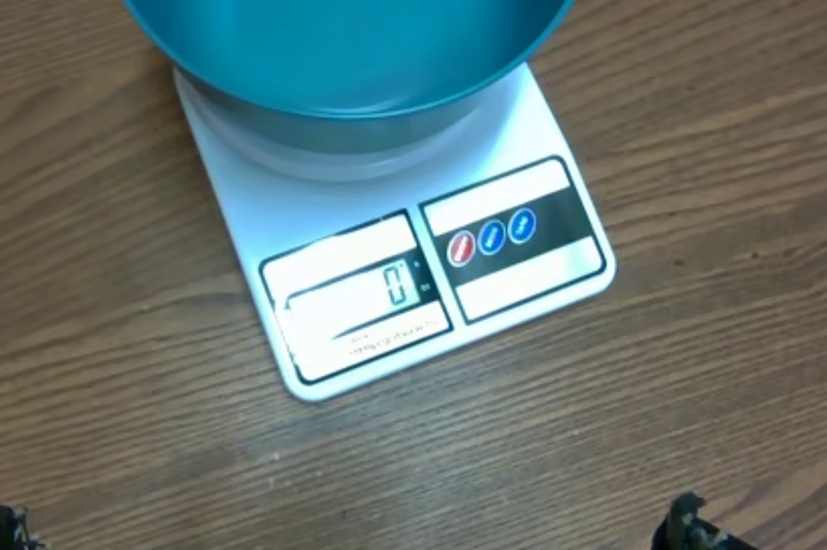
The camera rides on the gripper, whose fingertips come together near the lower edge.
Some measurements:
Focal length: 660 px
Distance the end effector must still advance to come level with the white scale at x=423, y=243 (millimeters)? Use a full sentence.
In the pointing direction, the distance still to close between the jaws and the white scale at x=423, y=243 is 194 mm.

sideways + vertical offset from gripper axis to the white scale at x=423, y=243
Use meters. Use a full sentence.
The alignment correction needed for the white scale at x=423, y=243 in the gripper's frame is 0.032 m right and 0.025 m down.

